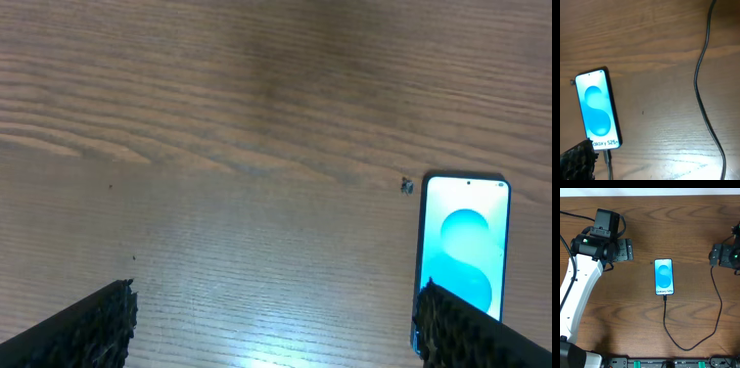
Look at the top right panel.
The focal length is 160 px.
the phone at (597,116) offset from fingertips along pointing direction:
8 inches
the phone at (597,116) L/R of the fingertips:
left
